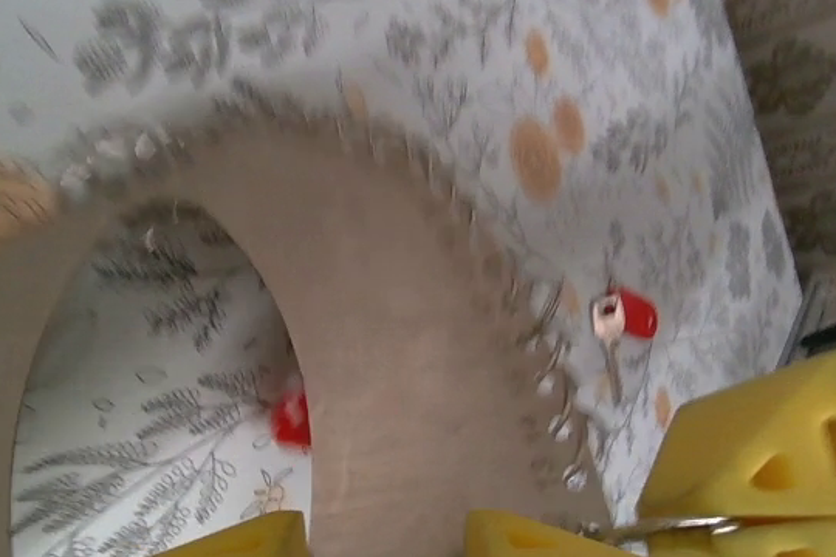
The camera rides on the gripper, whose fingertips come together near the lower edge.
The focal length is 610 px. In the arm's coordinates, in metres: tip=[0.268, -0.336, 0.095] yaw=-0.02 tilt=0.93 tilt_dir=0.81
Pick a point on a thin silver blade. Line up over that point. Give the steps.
Thin silver blade: at (657, 529)
Where the gripper would land: (386, 537)
Gap right in the image: about 0.029 m
Gap up in the image: about 0.002 m
Image right, in the arm's axes = (cos(yaw), sin(yaw)) = (cos(-0.02), sin(-0.02)) = (1.000, -0.020)
Image up, in the arm's axes = (-sin(yaw), cos(yaw)) = (0.020, 1.000)
Move = gap right * image right + gap up * image up = 0.029 * (1.000, -0.020) + 0.002 * (0.020, 1.000) = (0.029, 0.001) m
New position = tip + move = (0.268, -0.336) + (0.029, 0.001) = (0.297, -0.335) m
Length of the move = sqrt(0.029^2 + 0.001^2) = 0.029 m
Already lined up (within 0.02 m)? 0.029 >= 0.02, so no
